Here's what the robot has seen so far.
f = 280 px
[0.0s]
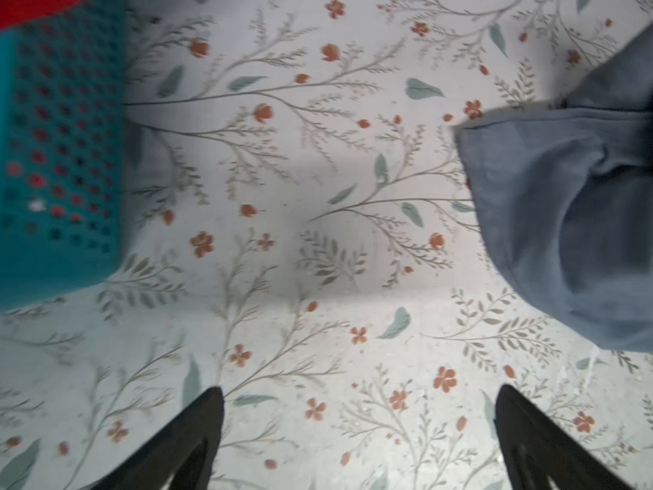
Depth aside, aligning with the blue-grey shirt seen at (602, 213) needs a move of 6.6 inches to the right and 0.9 inches up.
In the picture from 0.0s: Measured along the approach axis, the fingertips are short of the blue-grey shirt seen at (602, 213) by 4.5 inches.
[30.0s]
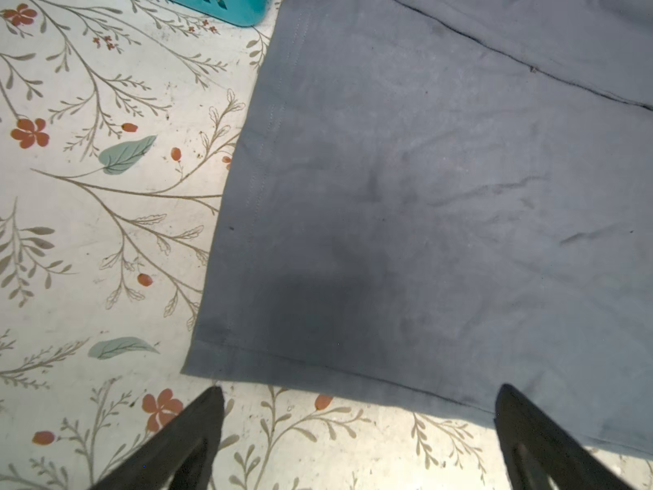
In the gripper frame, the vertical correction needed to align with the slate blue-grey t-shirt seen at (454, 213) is 0.9 inches up.
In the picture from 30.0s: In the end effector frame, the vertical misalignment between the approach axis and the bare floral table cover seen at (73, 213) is 1.4 inches up.
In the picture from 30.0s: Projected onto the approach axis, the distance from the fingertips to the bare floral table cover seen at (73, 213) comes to 3.3 inches.
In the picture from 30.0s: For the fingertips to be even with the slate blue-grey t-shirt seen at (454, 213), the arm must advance 4.5 inches.
